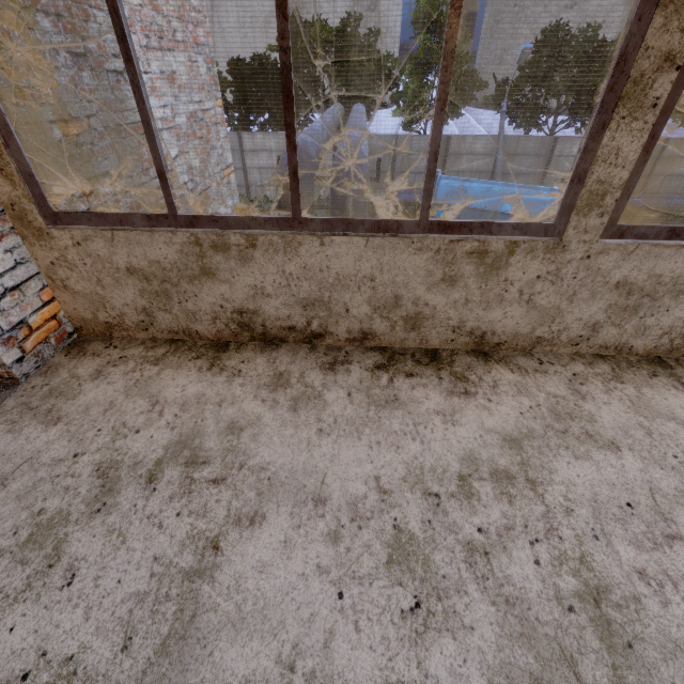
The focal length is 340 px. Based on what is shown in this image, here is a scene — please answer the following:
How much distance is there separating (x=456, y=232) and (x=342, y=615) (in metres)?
1.87

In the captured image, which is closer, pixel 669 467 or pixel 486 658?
pixel 486 658

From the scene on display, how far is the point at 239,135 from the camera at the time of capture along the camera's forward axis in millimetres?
19156

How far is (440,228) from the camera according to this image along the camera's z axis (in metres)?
1.93

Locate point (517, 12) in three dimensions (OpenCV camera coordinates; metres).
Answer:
(36.24, -67.97, 70.50)

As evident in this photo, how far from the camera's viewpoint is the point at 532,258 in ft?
6.57

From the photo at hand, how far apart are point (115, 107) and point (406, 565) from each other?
3.86m

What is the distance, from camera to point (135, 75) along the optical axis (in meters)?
1.58

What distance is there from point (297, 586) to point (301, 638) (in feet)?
0.51

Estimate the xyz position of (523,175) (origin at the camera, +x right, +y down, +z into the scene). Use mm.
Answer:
(10461, -9597, 19750)

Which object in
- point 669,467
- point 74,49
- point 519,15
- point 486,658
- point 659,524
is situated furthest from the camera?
point 519,15

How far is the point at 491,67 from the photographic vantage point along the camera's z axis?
7962 centimetres

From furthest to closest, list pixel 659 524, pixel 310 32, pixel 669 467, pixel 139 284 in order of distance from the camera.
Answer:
pixel 310 32 → pixel 139 284 → pixel 669 467 → pixel 659 524

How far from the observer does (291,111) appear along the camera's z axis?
1632mm

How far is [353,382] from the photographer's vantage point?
2.17m

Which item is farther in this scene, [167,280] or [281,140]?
[281,140]

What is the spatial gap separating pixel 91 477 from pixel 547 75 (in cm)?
2716

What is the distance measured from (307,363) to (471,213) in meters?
14.3

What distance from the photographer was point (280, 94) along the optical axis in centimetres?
2089

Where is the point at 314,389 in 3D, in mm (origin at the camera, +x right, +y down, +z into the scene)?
(-169, 294, 2117)

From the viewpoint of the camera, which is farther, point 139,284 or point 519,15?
point 519,15

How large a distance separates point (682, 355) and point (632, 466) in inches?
49.1

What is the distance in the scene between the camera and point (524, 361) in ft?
7.66
